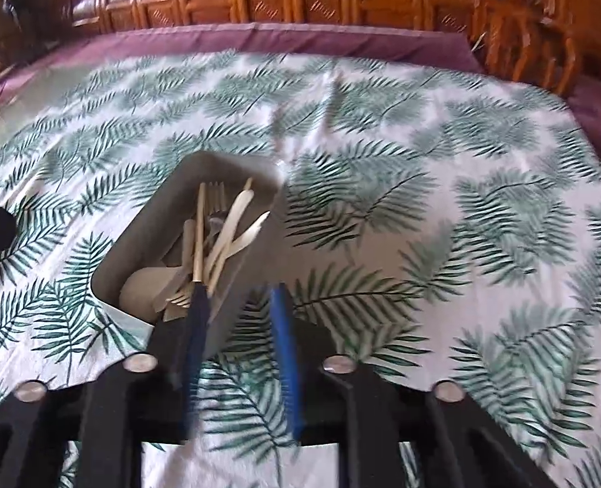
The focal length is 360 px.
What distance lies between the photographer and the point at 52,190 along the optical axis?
424 millimetres

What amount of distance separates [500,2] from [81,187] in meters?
1.107

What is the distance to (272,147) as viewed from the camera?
46.1 centimetres

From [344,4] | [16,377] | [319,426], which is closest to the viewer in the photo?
[319,426]

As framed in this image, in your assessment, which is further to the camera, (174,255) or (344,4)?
(344,4)

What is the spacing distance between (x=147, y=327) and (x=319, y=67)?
1.857 ft

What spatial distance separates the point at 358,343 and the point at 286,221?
15.3cm

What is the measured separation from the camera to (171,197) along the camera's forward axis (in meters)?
0.358

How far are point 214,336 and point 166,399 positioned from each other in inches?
7.70

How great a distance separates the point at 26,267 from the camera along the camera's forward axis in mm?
336

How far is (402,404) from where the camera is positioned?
3.25 inches

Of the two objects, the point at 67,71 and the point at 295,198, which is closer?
the point at 295,198

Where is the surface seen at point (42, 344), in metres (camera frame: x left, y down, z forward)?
(0.244, 0.107, 0.278)

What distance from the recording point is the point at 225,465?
0.227 metres

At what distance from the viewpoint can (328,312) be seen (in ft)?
1.025

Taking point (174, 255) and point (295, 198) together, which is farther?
point (295, 198)

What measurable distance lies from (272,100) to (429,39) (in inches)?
31.40

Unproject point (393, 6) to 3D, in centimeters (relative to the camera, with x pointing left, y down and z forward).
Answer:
(-36.2, -80.1, 103.6)

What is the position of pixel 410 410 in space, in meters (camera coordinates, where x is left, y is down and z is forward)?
(-0.029, 0.042, 0.081)

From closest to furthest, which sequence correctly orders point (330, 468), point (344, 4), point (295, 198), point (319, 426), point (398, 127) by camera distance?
point (319, 426), point (330, 468), point (295, 198), point (398, 127), point (344, 4)

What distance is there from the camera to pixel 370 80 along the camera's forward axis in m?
0.587

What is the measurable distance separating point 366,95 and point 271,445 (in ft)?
1.686

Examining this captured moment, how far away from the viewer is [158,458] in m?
0.225
